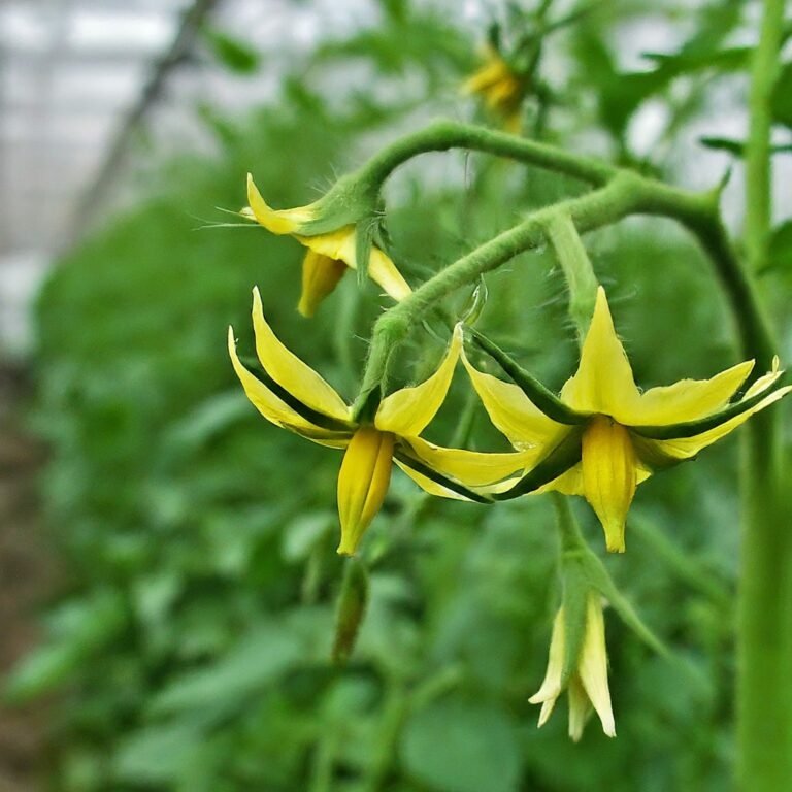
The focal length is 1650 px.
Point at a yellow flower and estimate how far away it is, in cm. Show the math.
Location: (372, 439)
Edge pixels: (228, 349), (496, 489)
Span in pixels = √((496 - 228)² + (489 - 349)²) = 302 px
Real span ≈ 2.0 cm
Distance from the camera = focal length · real span / span in pixels = 1650 · 2.0 / 302 = 10.9 cm
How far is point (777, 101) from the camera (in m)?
0.147
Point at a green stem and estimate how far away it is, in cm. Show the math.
Location: (584, 220)
Edge pixels: (376, 322), (720, 223)
Span in pixels = √((720 - 376)² + (322 - 223)²) = 358 px
Real span ≈ 2.7 cm
Distance from the camera = focal length · real span / span in pixels = 1650 · 2.7 / 358 = 12.4 cm
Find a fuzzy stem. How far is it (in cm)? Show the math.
Location: (482, 143)
Edge pixels: (376, 154), (616, 170)
Span in pixels = √((616 - 376)² + (170 - 154)²) = 241 px
Real span ≈ 1.8 cm
Distance from the camera = focal length · real span / span in pixels = 1650 · 1.8 / 241 = 12.3 cm
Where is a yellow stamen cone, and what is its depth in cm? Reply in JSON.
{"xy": [609, 475], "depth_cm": 11.1}
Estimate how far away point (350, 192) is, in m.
0.119
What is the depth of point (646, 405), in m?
0.109
